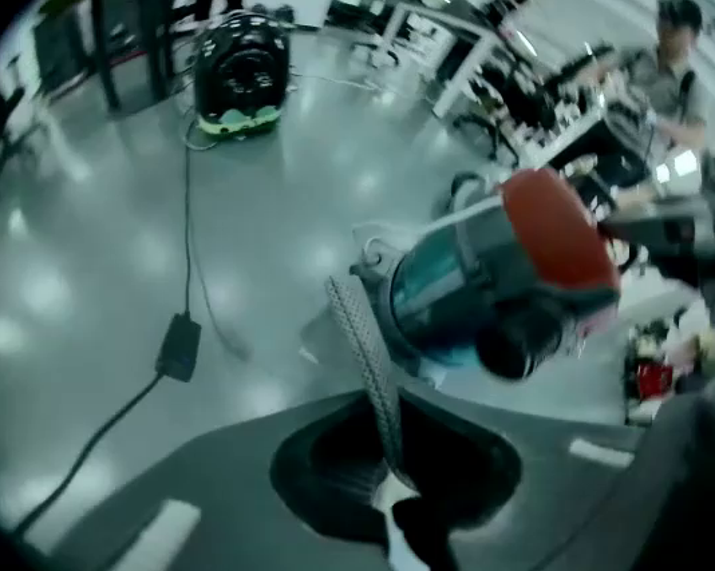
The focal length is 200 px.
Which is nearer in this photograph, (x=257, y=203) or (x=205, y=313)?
(x=205, y=313)

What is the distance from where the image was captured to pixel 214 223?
0.465 meters

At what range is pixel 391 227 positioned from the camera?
1.991 feet

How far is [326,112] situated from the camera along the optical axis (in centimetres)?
77.6

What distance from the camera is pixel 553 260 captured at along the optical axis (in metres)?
0.132

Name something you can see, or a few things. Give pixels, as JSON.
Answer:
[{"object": "grey ribbed strip", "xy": [360, 347]}]

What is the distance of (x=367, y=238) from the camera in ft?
1.859

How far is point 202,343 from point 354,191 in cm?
58.2

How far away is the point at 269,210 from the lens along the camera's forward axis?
0.519 m

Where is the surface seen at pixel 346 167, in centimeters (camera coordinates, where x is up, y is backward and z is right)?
(41.4, -65.7, -4.8)

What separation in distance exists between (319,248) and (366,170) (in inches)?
15.09

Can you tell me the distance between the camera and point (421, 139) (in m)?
0.917

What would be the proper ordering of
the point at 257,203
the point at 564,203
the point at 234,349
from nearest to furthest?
the point at 564,203 < the point at 234,349 < the point at 257,203

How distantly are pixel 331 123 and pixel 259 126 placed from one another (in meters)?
0.323

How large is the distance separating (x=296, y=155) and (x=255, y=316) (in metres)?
0.543

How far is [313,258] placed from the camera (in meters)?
0.502

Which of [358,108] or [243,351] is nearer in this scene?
[243,351]

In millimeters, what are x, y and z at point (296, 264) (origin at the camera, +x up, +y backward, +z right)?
(52, -486, -148)
